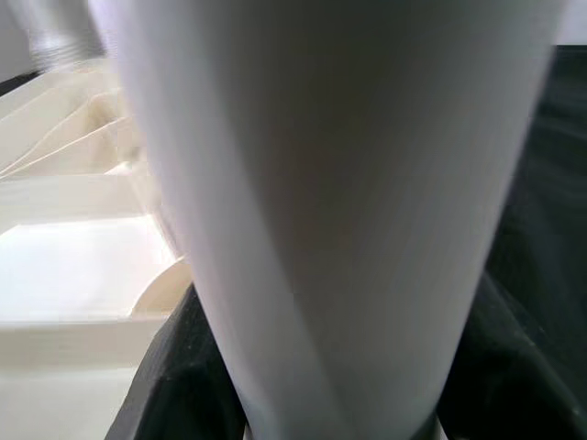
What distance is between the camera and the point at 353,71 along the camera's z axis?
4.3 centimetres

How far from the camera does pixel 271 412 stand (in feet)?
0.198

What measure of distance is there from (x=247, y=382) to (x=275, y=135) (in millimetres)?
40

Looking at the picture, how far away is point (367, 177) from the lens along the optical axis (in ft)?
0.160

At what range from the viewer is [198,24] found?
1.68 inches

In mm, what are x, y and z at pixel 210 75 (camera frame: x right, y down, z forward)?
(-10, -17, 46)

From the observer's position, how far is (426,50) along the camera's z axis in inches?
1.67

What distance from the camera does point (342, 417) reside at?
5.7 cm

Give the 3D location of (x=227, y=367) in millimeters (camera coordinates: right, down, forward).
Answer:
(-11, 25, 62)

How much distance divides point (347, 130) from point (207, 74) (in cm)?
1.9

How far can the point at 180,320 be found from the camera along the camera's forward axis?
0.064 meters

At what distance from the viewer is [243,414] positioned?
0.212 feet

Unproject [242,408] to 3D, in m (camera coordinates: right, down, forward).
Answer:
(-0.009, 0.033, 0.064)

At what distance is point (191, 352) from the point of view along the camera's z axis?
5.9cm

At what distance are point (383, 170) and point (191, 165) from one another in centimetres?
2.7

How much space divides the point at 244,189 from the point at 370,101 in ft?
0.067

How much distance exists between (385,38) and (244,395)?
0.057 meters

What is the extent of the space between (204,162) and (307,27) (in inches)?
0.89
